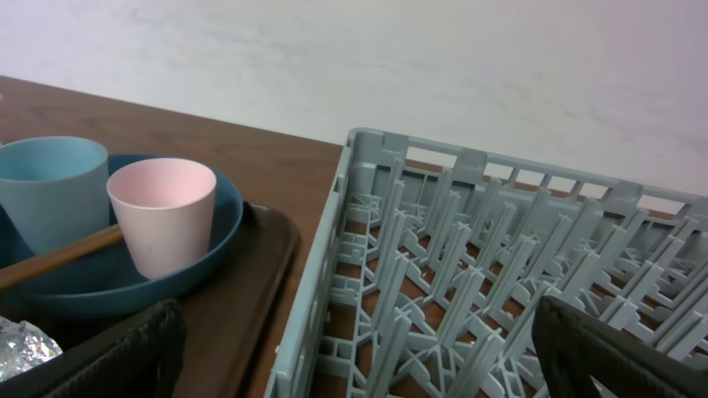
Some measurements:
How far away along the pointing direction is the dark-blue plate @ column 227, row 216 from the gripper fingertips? Around 8.8 inches.
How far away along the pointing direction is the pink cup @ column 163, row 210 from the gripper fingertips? Around 5.7 inches.
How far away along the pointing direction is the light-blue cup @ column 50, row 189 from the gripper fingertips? Around 6.1 inches.
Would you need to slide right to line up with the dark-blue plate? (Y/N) N.
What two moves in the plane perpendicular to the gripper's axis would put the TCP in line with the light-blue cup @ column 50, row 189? Left by 8.3 inches / down by 1.1 inches.
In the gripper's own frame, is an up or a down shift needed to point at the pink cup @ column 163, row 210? Down.
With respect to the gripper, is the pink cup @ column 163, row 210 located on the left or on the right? Left.
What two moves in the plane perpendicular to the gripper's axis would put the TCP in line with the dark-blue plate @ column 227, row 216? Left by 4.6 inches / down by 3.3 inches.
